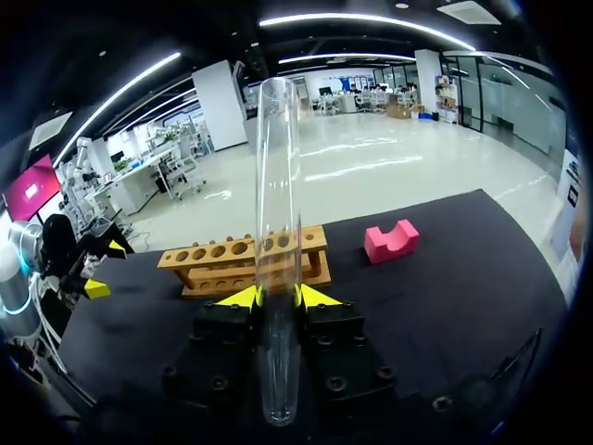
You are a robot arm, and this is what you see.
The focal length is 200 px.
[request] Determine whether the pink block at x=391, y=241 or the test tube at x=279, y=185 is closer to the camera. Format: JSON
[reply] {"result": "test tube"}
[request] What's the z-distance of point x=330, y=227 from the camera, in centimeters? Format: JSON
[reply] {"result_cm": 36.1}
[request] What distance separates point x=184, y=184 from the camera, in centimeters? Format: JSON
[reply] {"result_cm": 307.8}
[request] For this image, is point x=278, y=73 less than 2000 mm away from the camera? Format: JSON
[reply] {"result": false}
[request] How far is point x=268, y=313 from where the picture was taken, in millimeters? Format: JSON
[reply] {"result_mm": 87}
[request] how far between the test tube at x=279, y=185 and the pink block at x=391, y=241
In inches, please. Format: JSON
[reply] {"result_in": 9.7}
